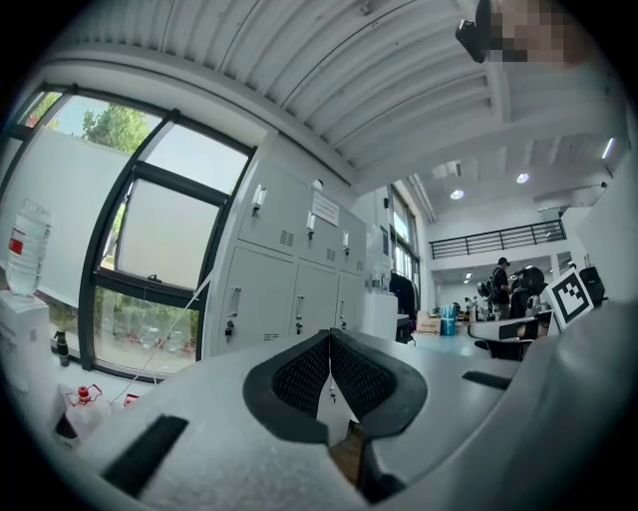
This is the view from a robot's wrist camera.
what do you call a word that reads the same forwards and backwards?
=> a palindrome
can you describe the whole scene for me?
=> a gripper with dark textured fingers points into a large white room with a ridged ceiling. on the left there are big dark-framed windows and a water jug on a dispenser, with a bank of light lockers near the middle. further back on the right, a person in dark clothes stands below a black railing.
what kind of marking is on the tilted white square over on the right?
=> it has a blocky black and white pattern, like a fiducial marker.
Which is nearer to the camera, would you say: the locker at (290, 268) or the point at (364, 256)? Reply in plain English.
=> Comparing the locker at (290, 268) and the point at (364, 256), the smaller distance from the camera belongs to the locker at (290, 268).
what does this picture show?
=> it's a fisheye view of a bright indoor workspace, with dark gripper fingers in front, pale lockers, large windows and a railing in the background.
